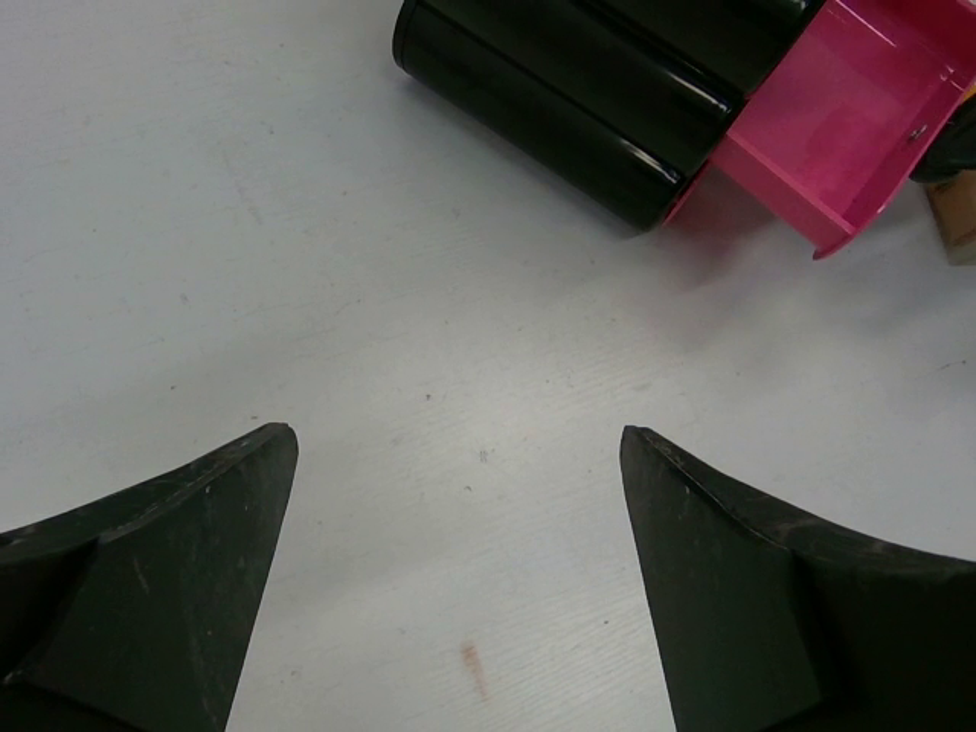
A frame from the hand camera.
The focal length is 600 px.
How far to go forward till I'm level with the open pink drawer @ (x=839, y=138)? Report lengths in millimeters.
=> 231 mm.
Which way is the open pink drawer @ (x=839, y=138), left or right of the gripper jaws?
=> Right.
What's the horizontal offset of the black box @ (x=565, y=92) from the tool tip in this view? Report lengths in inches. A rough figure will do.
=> 2 in right.
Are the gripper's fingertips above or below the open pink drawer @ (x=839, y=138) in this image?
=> Below.
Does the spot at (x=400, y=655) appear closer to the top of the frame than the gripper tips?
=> No.
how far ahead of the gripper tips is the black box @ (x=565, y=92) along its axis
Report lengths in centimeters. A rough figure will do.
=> 23 cm.
